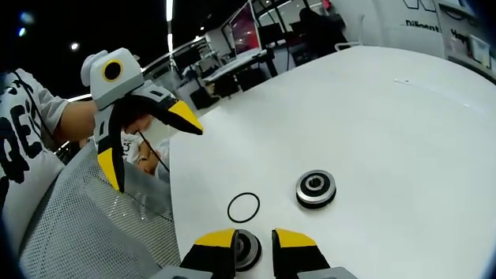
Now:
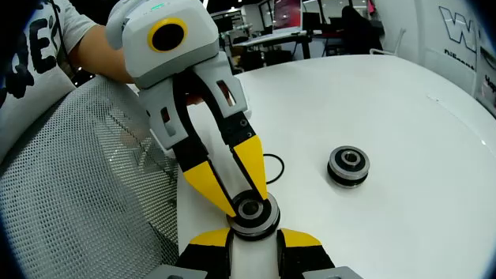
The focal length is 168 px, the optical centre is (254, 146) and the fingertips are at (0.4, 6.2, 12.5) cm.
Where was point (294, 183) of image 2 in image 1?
[269, 216]
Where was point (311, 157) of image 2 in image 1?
[281, 187]
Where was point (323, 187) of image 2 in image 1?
[295, 214]
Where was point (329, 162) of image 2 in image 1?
[297, 191]
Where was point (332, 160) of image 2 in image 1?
[298, 189]
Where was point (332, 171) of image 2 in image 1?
[300, 200]
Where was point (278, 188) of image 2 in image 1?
[255, 223]
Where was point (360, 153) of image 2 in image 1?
[324, 175]
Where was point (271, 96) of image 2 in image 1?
[242, 129]
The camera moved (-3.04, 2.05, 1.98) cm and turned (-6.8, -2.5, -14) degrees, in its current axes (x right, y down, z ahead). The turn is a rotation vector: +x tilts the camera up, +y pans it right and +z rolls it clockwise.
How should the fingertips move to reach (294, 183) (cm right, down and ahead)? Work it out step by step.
In image 1: (269, 216)
Lens distortion: small
Corrected for the turn = (269, 216) rotated by (6.8, 2.5, 14) degrees = (261, 196)
Disparity in x = 261 - 294 = -33 px
Pixels from centre = 261 - 254 = 7 px
Depth = (focal length × move right - pixels from centre × move ahead) / disparity = (168 × (-3.04) - 7 × 1.98) / (-33) = (-510.72 - 13.86) / (-33) = -524.58 / (-33) = 15.9 cm
Right of the camera ≈ 3.9 cm
Down from the camera ≈ 3.7 cm
Offset = (right, down, depth) - fingertips = (3.9, 3.7, 15.9) - (0.4, 6.2, 12.5) = (3.5, -2.5, 3.4) cm
Between the fingers? no
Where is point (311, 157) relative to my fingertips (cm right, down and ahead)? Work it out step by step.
In image 1: (281, 187)
Lens distortion: too large to triangulate
Estimated depth ≈ 17.3 cm
Right of the camera ≈ 6.1 cm
Down from the camera ≈ 1.2 cm
Offset = (right, down, depth) - fingertips = (6.1, 1.2, 17.3) - (0.4, 6.2, 12.5) = (5.7, -5.0, 4.8) cm
Between the fingers? no
